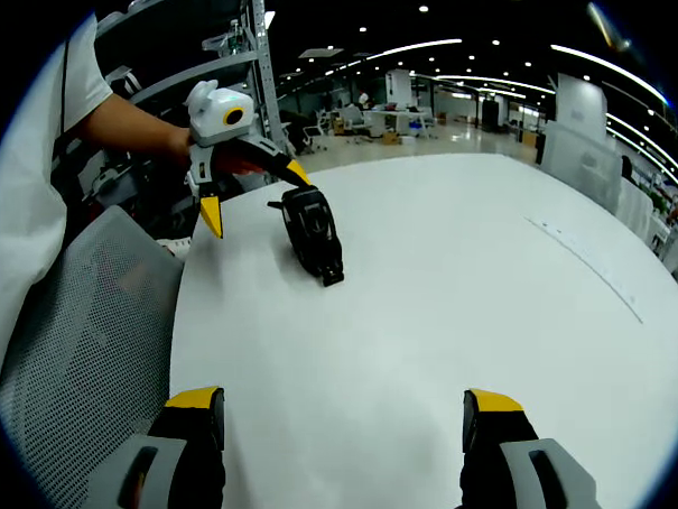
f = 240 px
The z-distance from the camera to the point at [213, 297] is 0.261 m.
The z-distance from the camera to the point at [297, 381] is 0.159 m.
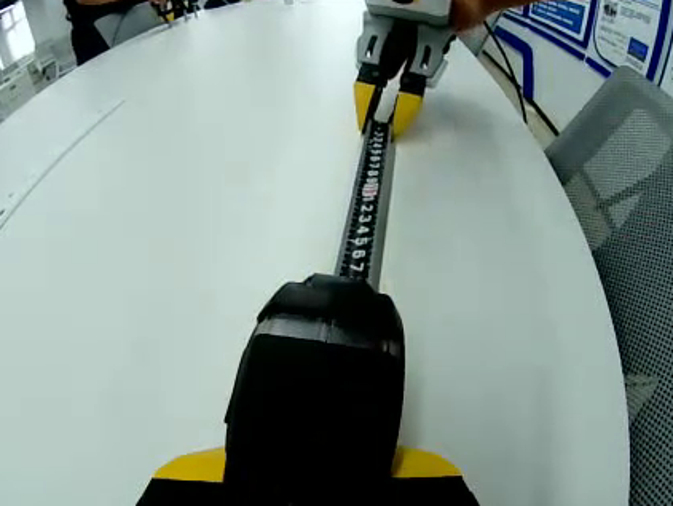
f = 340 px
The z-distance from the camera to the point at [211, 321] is 0.175 m.
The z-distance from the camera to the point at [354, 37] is 0.629 m.
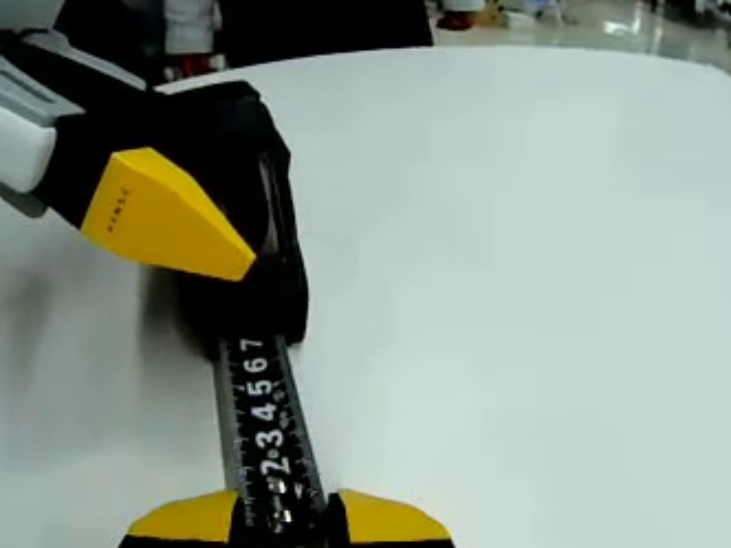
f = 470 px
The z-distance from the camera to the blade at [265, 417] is 0.139 m.
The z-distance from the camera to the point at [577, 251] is 0.223 m.
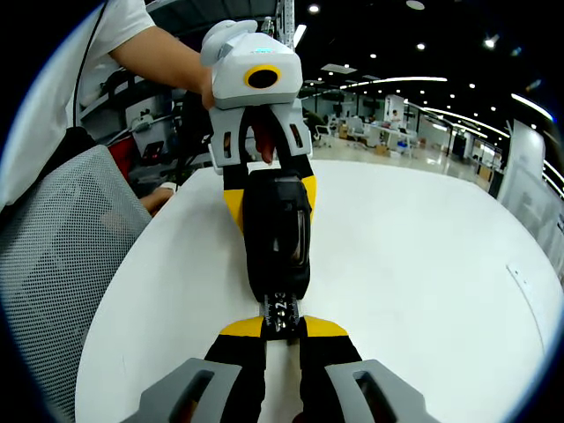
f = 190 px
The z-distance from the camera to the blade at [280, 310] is 0.125 m.
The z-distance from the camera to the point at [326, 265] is 0.181 m.
